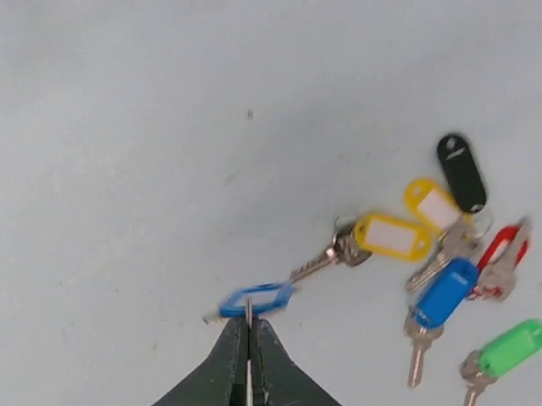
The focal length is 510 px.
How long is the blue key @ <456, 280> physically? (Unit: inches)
2 inches.
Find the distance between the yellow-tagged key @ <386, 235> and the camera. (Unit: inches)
12 inches.
